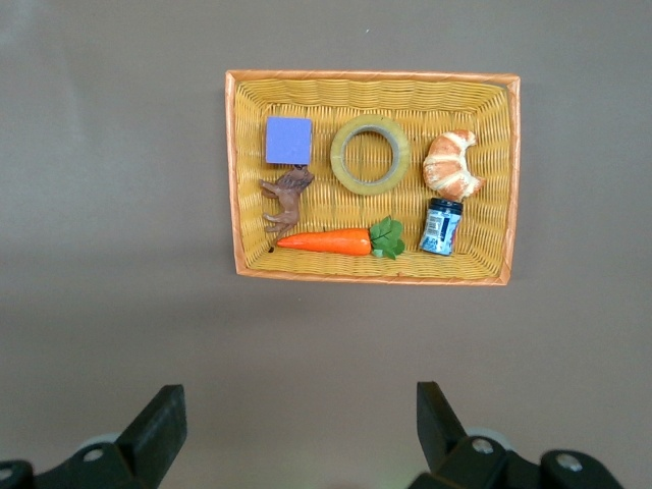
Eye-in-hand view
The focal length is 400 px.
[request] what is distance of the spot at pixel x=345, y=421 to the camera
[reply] Around 25.3 inches.
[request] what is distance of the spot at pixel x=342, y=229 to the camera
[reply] Around 23.4 inches.
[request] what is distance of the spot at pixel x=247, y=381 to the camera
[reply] Around 25.3 inches.
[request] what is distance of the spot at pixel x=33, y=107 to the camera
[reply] Around 23.9 inches.
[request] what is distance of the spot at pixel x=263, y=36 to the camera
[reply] Around 22.7 inches.
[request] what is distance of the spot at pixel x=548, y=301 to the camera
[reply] Around 23.8 inches.
